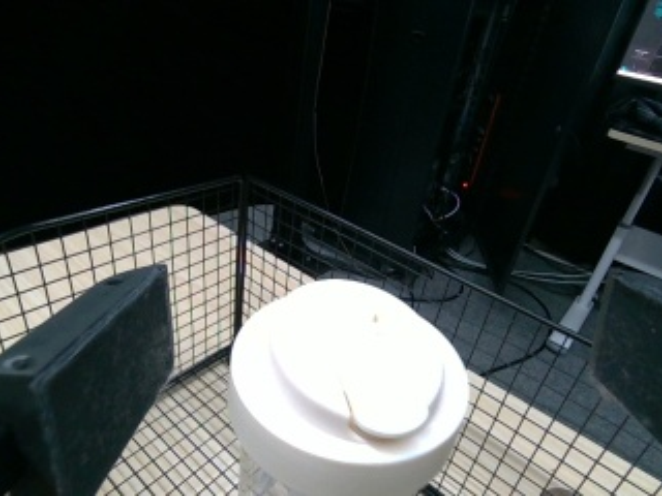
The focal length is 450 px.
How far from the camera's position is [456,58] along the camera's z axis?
52.80 inches

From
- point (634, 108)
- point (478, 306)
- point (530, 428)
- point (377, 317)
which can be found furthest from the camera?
point (478, 306)

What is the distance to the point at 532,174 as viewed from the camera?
144.3 cm

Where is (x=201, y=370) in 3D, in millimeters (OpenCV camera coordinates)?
(-105, 101, 368)

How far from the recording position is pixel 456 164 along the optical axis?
171.0 centimetres

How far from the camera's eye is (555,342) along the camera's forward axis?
149.1 cm

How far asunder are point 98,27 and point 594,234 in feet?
5.74

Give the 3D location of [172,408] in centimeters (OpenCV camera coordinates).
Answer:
(-11.7, 11.9, 33.4)

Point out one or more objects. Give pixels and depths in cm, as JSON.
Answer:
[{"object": "white lid", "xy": [350, 383], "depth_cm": 13.6}]

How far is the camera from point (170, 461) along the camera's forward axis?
0.30 metres

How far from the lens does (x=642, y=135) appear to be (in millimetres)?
1162

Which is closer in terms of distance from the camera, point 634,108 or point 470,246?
point 634,108

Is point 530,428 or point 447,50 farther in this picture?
point 447,50

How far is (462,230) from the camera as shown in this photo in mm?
1973

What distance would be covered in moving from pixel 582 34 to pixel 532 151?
0.35 meters

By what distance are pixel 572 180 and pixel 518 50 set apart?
56.4 centimetres

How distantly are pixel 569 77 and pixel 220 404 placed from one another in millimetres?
1357

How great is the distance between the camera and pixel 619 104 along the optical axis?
3.873 feet
